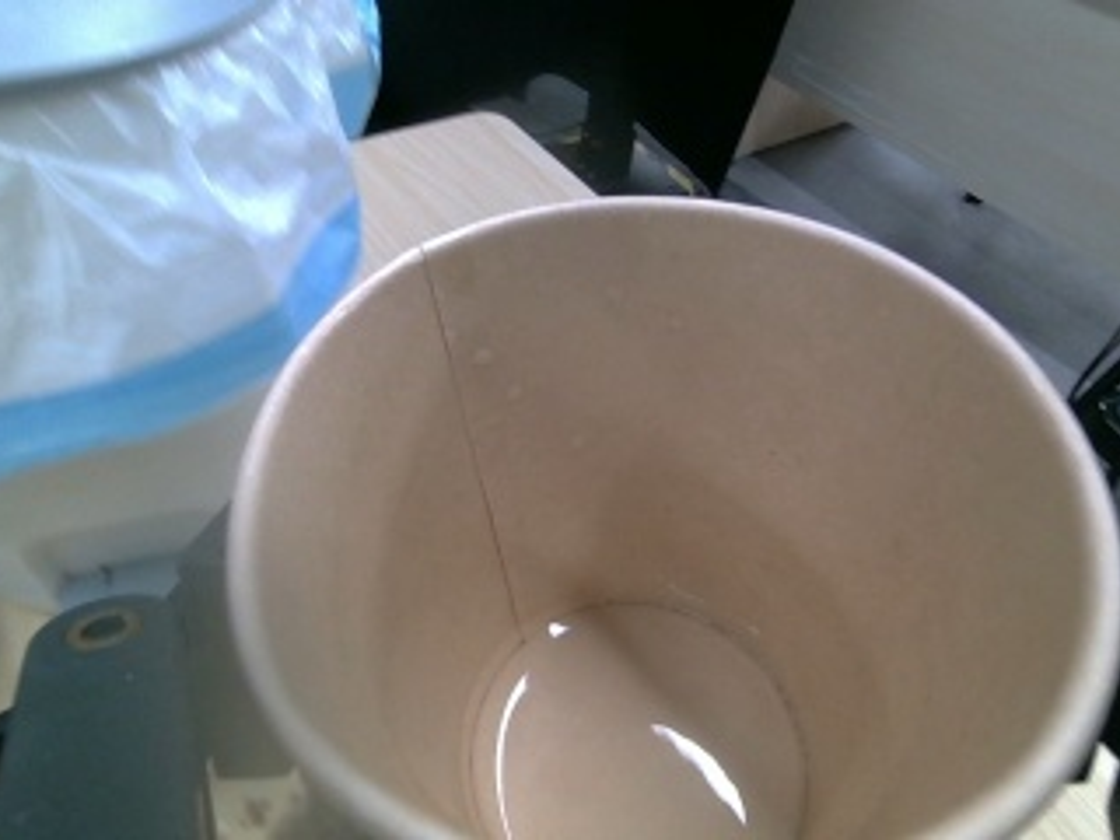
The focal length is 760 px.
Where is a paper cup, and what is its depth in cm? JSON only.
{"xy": [684, 526], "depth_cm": 15.8}
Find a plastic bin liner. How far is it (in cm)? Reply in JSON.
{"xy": [33, 246], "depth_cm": 17.1}
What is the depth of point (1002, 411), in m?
0.081
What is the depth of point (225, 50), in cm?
18.0
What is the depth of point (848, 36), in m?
1.503
